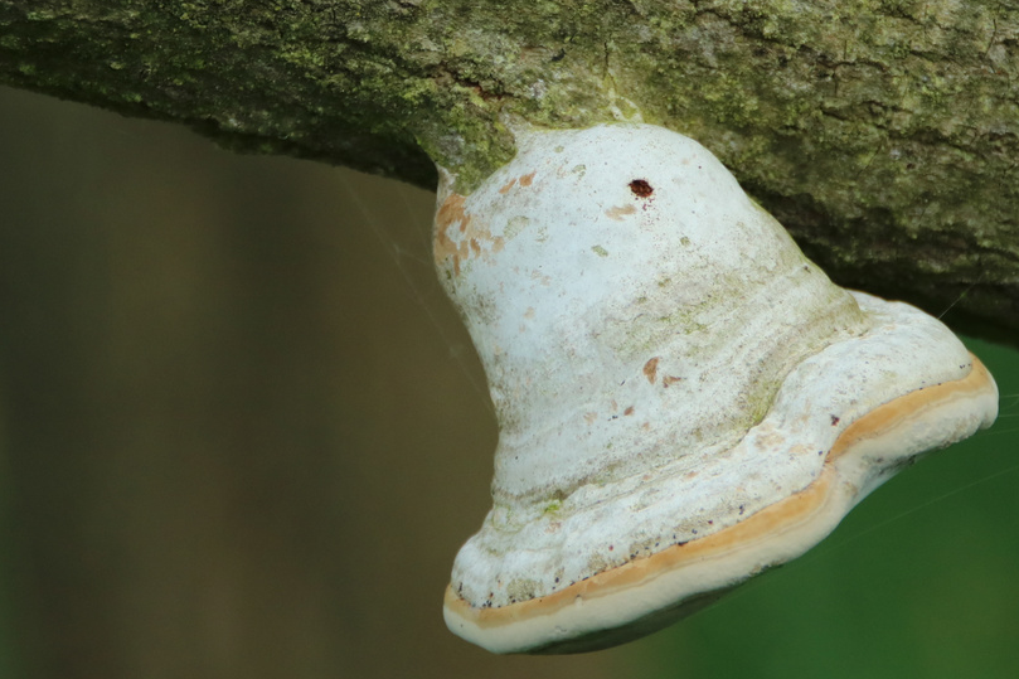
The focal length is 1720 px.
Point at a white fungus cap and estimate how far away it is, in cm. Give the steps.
Pixel: (665, 389)
Edge pixels: (607, 124), (709, 601)
Apparent size = sqrt((709 - 607)**2 + (601 - 124)**2) = 488 px
Actual size ~ 6.5 cm
Depth = focal length * actual size / apparent size = 1720 * 6.5 / 488 = 22.9 cm
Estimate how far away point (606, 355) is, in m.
0.233
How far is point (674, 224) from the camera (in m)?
0.234
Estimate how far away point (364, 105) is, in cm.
24.9
